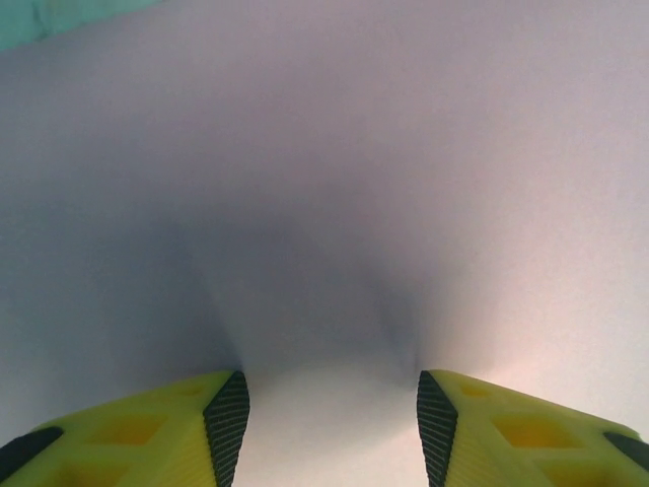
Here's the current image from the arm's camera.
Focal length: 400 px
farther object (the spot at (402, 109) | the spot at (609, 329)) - the spot at (609, 329)
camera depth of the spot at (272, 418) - 9.6 cm
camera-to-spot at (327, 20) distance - 7.5 cm
